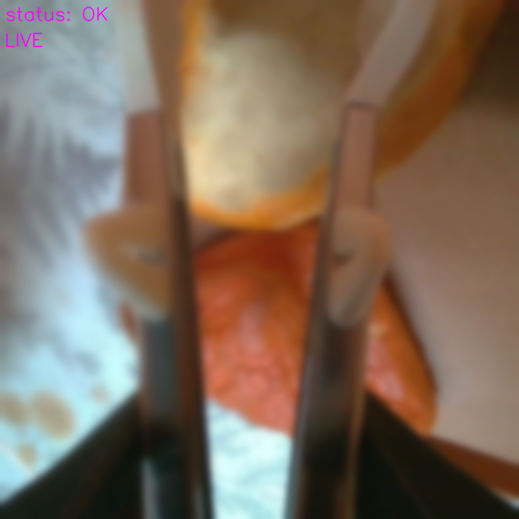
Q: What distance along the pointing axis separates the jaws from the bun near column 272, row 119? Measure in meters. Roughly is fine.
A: Estimated 0.06 m.
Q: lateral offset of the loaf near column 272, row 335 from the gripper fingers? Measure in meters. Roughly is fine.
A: Around 0.01 m right.
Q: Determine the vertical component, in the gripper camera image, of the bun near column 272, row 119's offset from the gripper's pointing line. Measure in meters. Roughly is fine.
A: Around 0.05 m up, I think.
